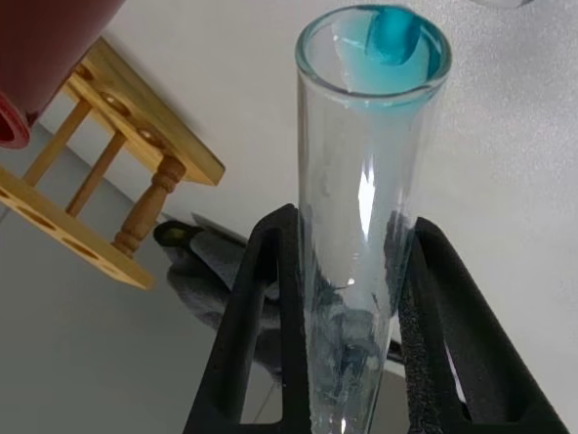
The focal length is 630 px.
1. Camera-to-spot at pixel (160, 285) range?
658 mm
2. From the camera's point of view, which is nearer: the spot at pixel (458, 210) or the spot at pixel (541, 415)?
the spot at pixel (541, 415)
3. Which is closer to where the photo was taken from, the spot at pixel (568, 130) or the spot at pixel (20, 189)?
the spot at pixel (568, 130)
